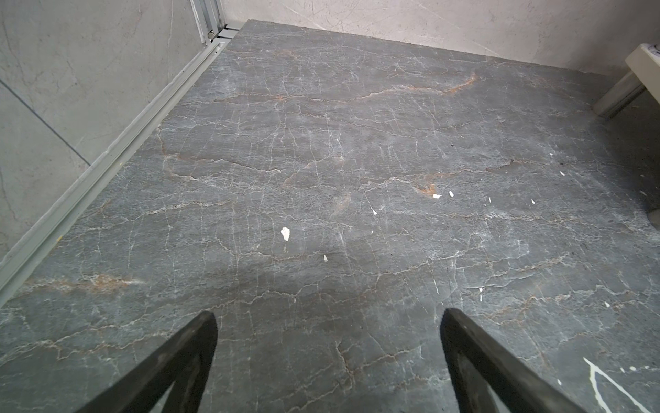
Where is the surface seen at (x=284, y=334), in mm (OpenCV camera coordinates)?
(-26, 76, 135)

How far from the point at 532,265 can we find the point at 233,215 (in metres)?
0.225

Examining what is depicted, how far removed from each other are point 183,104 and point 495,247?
0.314m

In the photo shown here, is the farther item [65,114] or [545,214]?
[65,114]

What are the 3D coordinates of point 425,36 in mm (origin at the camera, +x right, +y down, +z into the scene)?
(154, -238, 370)

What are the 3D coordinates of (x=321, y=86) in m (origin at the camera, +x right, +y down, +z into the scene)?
(-0.009, -0.122, 0.276)

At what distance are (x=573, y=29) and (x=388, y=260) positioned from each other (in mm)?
450

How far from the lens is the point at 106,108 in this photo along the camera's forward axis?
0.258 meters

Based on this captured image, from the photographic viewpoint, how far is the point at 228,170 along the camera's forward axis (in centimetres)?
19.9

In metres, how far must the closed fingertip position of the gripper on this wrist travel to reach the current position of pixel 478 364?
0.052

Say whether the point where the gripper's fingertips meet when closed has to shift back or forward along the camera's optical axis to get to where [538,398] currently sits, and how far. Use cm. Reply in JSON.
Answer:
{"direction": "back", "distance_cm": 3.9}

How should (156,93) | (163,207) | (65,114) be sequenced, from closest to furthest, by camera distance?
(163,207), (65,114), (156,93)

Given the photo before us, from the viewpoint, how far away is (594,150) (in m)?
0.247

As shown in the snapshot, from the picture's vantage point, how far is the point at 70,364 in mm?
122

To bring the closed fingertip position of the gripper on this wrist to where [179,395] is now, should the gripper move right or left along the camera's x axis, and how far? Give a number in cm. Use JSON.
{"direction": "left", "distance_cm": 5.1}

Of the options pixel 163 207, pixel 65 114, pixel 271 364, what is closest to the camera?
pixel 271 364

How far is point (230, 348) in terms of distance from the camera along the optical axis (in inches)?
5.12

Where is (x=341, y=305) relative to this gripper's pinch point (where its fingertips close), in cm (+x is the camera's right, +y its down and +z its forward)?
(0.8, 1.3, 5.1)

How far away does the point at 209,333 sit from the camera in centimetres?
9.3

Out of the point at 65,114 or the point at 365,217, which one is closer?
the point at 365,217

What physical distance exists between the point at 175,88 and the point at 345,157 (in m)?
0.293

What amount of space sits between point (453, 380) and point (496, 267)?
0.361 feet

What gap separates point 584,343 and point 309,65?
1.131ft

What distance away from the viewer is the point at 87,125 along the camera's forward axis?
24.2 cm

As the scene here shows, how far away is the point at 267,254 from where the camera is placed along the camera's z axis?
16.1 centimetres

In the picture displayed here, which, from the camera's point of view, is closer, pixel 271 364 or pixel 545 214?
pixel 271 364

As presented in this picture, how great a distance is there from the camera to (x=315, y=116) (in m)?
0.246
